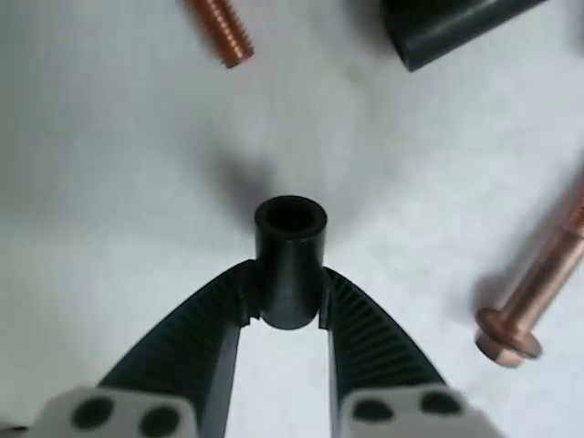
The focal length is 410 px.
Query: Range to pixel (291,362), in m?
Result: 0.154 metres
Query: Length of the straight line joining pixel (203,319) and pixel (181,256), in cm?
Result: 3.8 centimetres
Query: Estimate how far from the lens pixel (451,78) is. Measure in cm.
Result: 10.5 centimetres
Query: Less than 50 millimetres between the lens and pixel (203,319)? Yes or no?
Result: no
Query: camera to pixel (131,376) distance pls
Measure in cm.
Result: 8.4 centimetres
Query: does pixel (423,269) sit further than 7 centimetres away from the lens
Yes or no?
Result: yes
